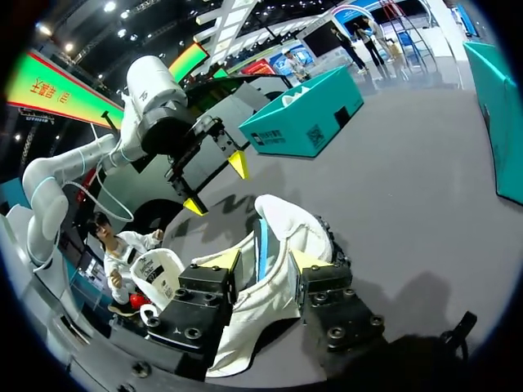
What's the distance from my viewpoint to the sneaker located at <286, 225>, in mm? 131 mm
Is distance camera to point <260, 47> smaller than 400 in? yep
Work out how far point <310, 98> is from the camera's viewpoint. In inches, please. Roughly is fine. 14 in
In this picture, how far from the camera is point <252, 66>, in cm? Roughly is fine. 565 cm
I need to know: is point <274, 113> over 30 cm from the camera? yep
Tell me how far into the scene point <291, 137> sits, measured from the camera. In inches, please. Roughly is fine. 16 in
